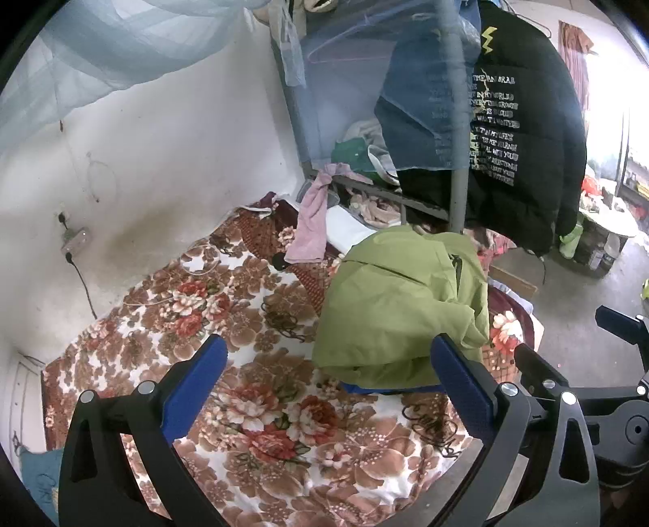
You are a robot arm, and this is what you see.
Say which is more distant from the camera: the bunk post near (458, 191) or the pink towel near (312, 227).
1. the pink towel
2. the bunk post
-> 1
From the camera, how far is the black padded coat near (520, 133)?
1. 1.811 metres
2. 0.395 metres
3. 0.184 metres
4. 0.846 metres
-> 2
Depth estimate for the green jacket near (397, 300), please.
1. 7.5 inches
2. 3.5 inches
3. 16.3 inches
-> 3
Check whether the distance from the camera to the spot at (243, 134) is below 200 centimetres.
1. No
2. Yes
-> 2
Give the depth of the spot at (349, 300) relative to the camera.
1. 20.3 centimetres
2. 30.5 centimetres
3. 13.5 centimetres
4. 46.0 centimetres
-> 4
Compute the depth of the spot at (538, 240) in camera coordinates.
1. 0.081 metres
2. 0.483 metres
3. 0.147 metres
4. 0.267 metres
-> 2
